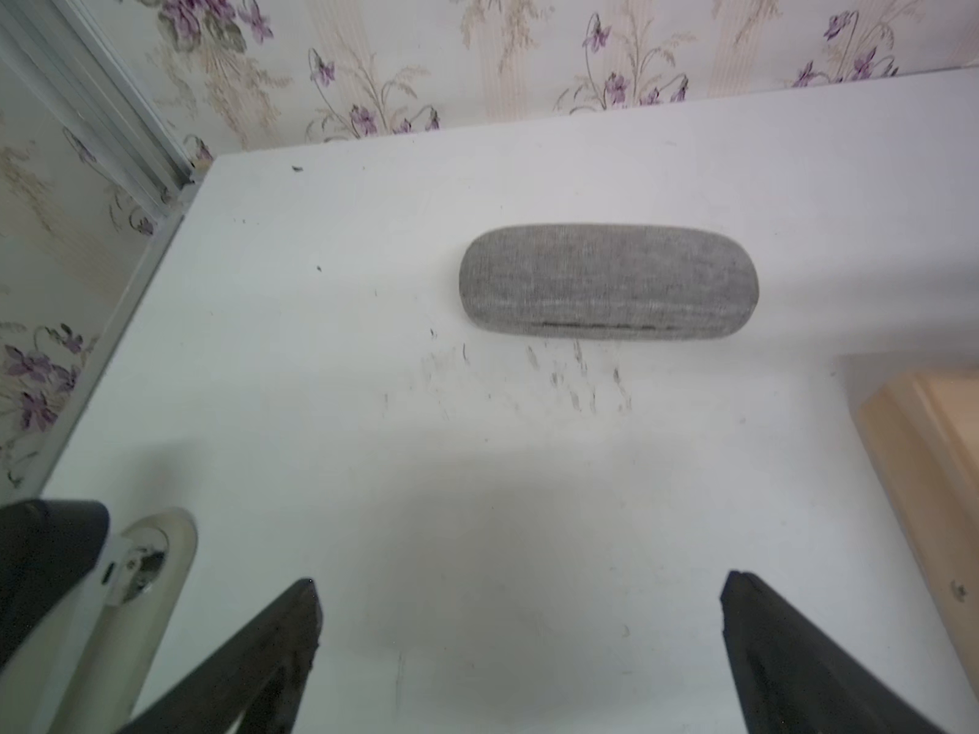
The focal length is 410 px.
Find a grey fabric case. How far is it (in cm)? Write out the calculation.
Position in the image: (609, 279)
Opposite edges: (459, 279), (758, 285)
Size in pixels = √((758 - 459)² + (285 - 279)²) = 299 px
Actual size ≈ 15.7 cm
Distance = focal length · actual size / size in pixels = 410 · 15.7 / 299 = 21.5 cm
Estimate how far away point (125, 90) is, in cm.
34.0
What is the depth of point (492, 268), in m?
0.223
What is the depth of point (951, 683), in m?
0.148
